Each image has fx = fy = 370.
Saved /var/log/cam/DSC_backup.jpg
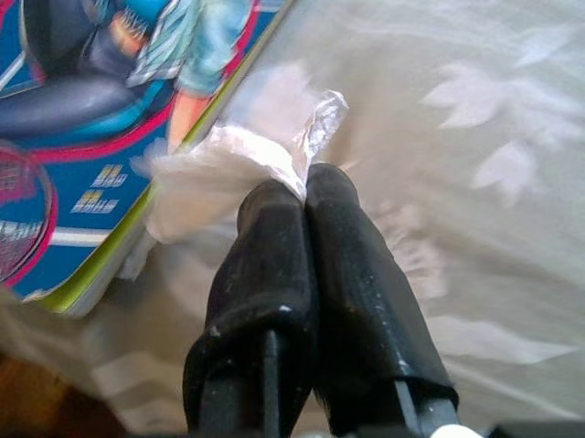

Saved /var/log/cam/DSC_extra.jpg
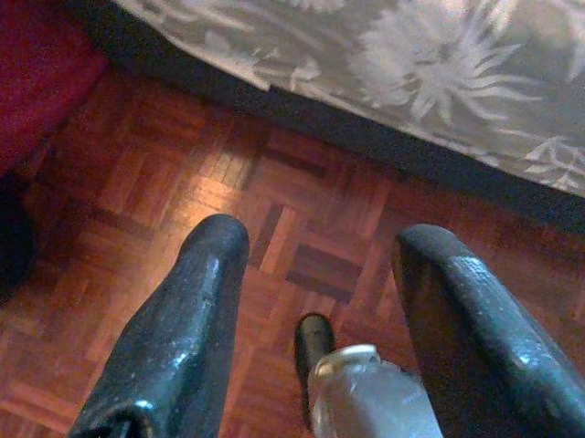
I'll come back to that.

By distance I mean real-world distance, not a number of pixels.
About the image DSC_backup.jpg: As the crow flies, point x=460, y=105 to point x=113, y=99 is 14.0 centimeters.
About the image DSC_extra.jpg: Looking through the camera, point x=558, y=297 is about 67.7 centimeters away.
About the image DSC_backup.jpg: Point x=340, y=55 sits 16.0 centimeters from the camera.
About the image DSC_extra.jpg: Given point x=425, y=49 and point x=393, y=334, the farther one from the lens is point x=393, y=334.
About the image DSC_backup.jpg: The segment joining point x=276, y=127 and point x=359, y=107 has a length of 3.7 centimeters.
